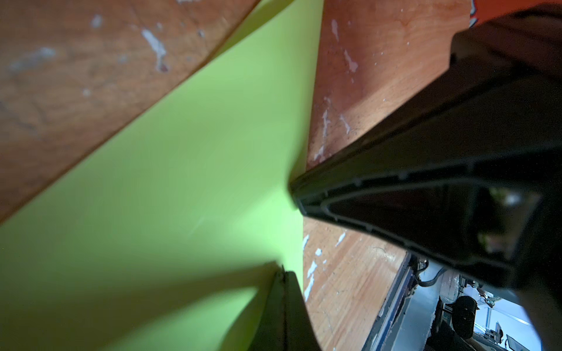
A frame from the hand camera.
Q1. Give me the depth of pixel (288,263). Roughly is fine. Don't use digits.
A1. ten centimetres

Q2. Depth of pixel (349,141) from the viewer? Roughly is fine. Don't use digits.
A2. thirteen centimetres

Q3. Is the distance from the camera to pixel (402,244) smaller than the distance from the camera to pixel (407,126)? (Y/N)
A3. N

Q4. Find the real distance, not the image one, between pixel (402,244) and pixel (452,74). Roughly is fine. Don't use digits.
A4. six centimetres

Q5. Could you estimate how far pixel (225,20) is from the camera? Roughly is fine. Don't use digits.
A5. six centimetres

